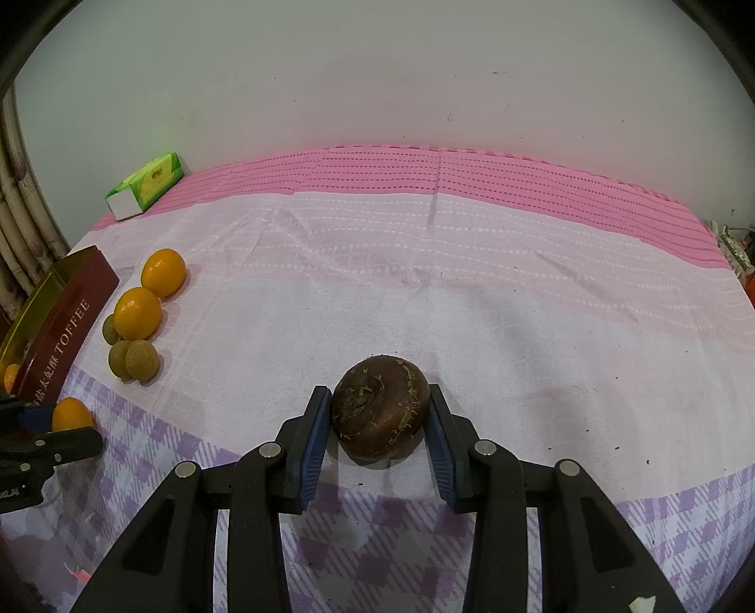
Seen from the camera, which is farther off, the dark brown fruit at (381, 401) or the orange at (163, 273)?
Probably the orange.
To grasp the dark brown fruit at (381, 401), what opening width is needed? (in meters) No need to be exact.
I'd put it at 0.04 m.
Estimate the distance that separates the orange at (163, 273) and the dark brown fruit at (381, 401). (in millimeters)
It comes to 187 mm.
